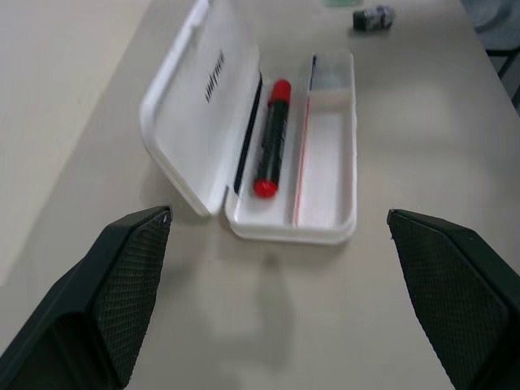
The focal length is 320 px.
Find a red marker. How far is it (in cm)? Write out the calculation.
Pixel: (270, 166)
Opposite edges: (263, 137), (283, 140)
Size in pixels = sqrt((283 - 263)**2 + (140 - 137)**2) = 20 px
Real size ~ 1.4 cm
Distance from the camera = focal length * real size / size in pixels = 320 * 1.4 / 20 = 22.4 cm
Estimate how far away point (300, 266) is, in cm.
19.0
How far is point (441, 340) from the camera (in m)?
0.07
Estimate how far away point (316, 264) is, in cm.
18.9
